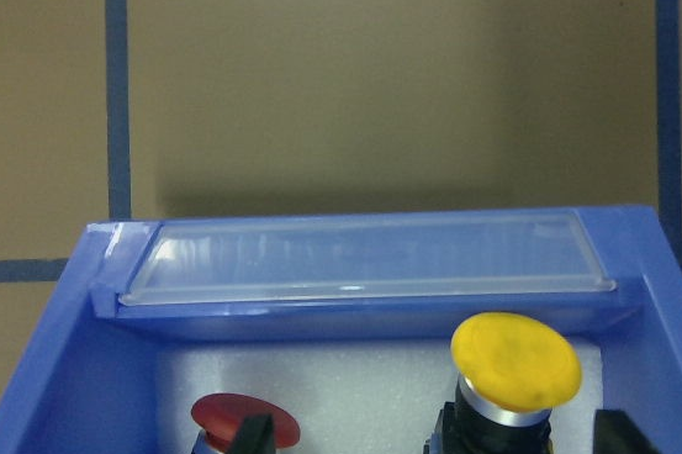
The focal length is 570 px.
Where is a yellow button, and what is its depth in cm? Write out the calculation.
Position in the image: (518, 364)
Edges: (455, 331), (576, 392)
Apparent span = √((576 − 455)² + (392 − 331)²) = 136 px
Real span ≈ 3.8 cm
Depth = focal length × real span ÷ apparent span = 570 × 3.8 ÷ 136 = 15.9 cm
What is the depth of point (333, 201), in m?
0.250
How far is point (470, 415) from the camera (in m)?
0.169
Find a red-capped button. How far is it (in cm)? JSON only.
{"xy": [218, 413], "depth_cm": 19.1}
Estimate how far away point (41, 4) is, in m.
0.253
